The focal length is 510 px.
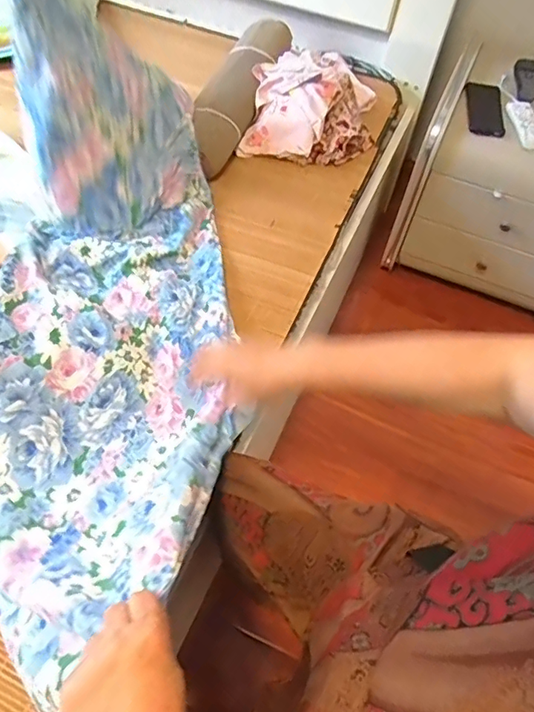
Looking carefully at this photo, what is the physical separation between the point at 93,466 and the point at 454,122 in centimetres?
100.3

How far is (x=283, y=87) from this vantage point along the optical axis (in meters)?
1.090

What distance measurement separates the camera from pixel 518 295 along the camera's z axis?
1.337 metres

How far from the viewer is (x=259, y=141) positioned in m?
1.070

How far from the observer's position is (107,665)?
1.071 feet

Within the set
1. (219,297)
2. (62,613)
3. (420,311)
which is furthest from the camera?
(420,311)

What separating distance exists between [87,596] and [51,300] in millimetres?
453

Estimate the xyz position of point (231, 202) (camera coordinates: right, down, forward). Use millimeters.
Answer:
(-73, -311, 1027)

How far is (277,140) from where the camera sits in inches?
41.72

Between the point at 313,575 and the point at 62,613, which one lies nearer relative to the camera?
the point at 62,613

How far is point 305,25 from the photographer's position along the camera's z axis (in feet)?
4.451

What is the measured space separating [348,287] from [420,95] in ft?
1.697

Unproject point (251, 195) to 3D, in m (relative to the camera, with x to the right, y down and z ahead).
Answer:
(-0.031, -0.324, 1.026)

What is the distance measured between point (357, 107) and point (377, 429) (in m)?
0.724

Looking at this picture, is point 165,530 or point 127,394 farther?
point 127,394

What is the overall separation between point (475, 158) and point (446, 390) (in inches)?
32.51

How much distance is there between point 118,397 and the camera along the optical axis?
2.364ft

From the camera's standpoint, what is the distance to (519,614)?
0.814ft

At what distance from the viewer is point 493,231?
120.0cm

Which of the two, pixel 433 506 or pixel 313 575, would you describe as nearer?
pixel 313 575

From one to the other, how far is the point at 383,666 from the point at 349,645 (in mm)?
84

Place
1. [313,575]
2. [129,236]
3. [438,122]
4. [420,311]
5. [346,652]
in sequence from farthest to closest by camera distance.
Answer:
[420,311] > [438,122] > [129,236] > [313,575] > [346,652]

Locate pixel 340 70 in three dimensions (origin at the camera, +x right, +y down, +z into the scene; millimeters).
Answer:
(164, -641, 1142)
